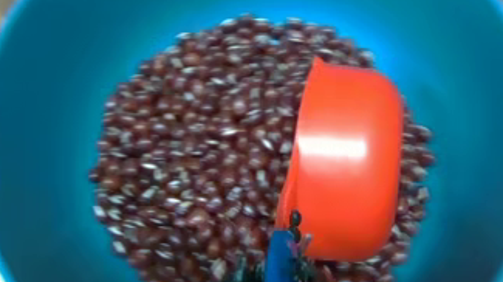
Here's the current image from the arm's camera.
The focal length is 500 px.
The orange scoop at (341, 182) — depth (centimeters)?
13.8 centimeters
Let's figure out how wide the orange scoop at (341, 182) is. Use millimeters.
32 millimeters
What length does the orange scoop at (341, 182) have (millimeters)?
58 millimeters
